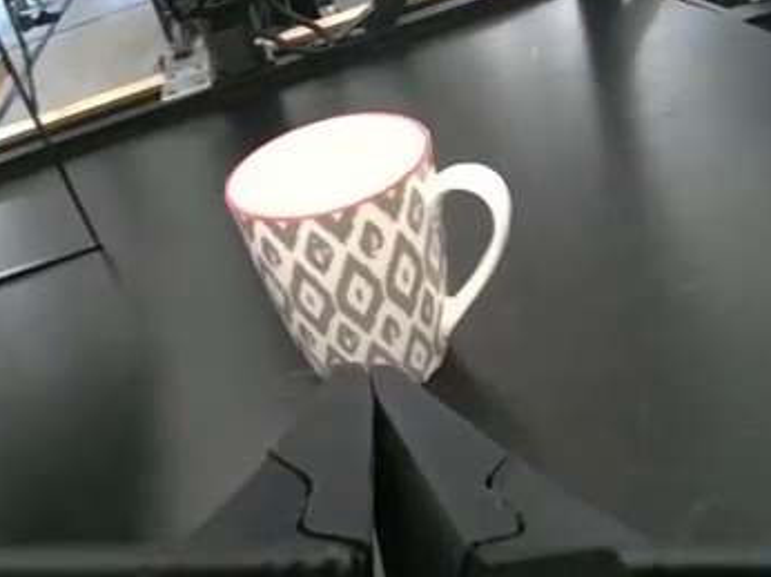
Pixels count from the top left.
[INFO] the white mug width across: 0.10 metres
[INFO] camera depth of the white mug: 0.27 metres
